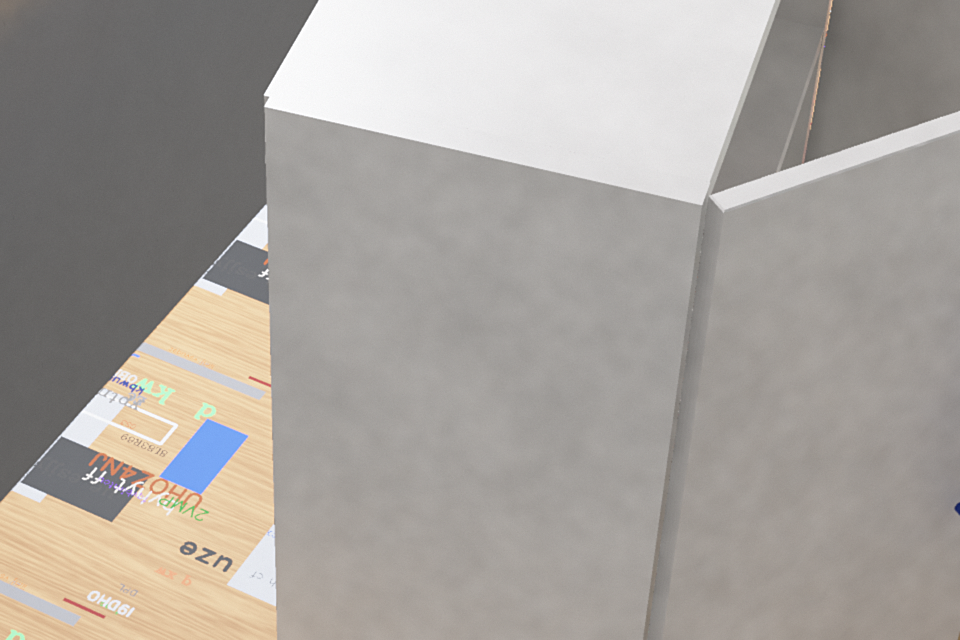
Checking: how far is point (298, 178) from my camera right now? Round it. 1.3 metres
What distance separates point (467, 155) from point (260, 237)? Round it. 0.7 metres
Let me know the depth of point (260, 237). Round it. 1.9 metres
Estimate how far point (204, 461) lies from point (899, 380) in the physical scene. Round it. 0.6 metres
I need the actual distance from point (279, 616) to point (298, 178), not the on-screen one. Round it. 0.4 metres
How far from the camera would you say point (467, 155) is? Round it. 1.2 metres
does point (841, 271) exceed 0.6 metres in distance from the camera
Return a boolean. true
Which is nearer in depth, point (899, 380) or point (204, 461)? point (899, 380)
